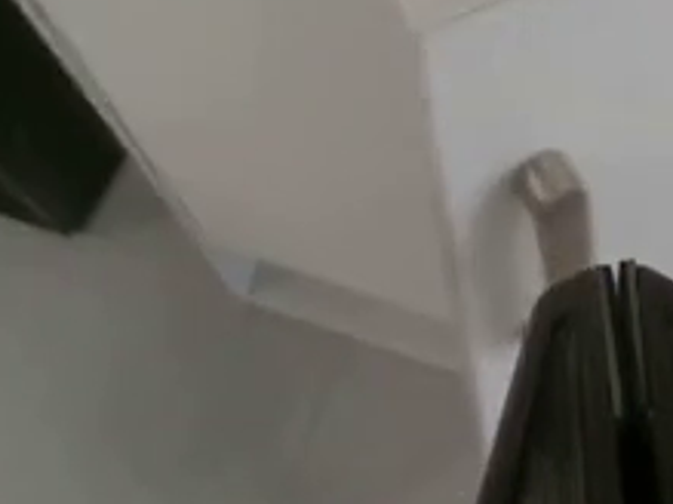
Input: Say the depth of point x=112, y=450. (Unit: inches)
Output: Somewhere near 40.0 in.
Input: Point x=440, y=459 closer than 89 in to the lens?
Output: Yep
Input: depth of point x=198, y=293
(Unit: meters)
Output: Around 1.067 m.
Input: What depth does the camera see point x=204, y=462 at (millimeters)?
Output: Approximately 991 mm.
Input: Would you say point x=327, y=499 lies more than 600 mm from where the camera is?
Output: Yep
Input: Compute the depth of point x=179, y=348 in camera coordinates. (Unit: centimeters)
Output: I'd say 104.5 cm.
